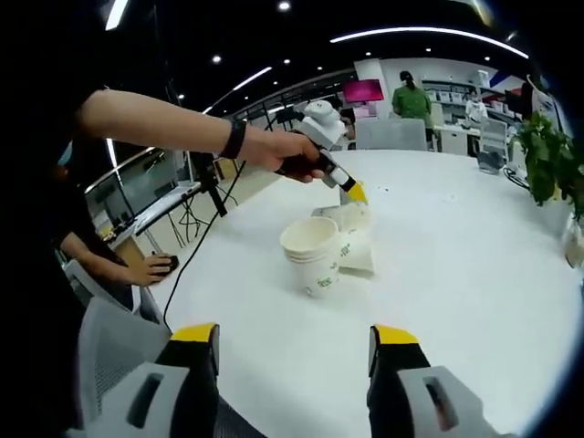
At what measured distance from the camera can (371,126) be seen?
36.85 inches

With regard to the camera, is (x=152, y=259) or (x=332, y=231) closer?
(x=332, y=231)

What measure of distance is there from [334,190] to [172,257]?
538 millimetres

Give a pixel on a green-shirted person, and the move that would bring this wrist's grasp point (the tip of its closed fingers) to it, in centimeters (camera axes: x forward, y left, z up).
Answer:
(411, 98), offset (127.0, -129.4, 156.4)

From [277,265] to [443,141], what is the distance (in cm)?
265.3

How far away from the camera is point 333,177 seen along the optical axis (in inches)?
12.34

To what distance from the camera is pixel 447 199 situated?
0.390m

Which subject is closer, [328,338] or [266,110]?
[328,338]

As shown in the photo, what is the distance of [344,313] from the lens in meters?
0.243

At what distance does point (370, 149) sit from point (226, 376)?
3.956 ft

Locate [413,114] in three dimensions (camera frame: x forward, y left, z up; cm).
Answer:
(150.6, -134.1, 134.4)

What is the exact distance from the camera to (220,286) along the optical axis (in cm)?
35.6

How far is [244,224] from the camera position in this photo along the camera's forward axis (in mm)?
565

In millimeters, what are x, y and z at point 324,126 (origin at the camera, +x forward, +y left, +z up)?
(273, -51, 177)

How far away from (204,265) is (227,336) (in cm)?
22.8

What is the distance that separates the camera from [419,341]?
0.169 m

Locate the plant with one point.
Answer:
[547, 160]

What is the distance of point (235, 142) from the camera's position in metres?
0.233

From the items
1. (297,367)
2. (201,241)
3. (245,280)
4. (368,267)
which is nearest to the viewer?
(297,367)
